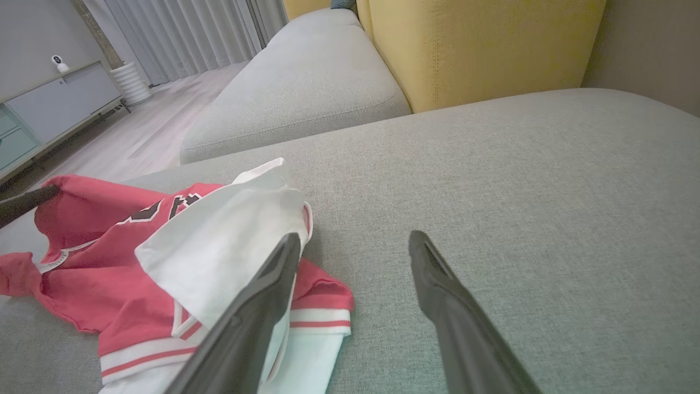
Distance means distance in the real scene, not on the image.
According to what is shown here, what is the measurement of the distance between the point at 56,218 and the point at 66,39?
3.525m

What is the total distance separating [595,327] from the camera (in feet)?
0.494

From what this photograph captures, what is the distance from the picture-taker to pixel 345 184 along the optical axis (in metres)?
0.285

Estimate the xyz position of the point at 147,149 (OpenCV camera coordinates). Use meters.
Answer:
(-1.306, -0.447, 1.693)

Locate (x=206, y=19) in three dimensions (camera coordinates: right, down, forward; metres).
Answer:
(-1.671, -2.317, 3.034)

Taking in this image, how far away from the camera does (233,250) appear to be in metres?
0.173

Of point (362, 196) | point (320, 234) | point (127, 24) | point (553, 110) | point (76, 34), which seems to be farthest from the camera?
point (127, 24)

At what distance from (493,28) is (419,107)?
0.187 m

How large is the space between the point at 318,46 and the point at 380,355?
1134mm

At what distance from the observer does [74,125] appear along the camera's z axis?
2032 mm

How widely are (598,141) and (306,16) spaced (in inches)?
96.74

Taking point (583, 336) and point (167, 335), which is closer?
point (583, 336)

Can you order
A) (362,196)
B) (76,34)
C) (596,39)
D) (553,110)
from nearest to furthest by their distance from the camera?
(362,196) < (553,110) < (596,39) < (76,34)

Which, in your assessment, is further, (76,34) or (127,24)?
(127,24)

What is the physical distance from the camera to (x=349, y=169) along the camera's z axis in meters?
0.305

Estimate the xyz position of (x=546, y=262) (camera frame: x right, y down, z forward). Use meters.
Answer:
(0.135, 0.030, 0.183)

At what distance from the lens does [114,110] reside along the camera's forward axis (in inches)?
106.76

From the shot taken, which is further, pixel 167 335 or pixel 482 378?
pixel 167 335

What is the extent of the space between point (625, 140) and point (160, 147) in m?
2.060

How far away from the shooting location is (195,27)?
3090 mm

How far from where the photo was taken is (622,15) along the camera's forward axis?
1.296 feet

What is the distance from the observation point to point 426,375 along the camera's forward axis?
6.04 inches

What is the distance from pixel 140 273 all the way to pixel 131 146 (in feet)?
6.913
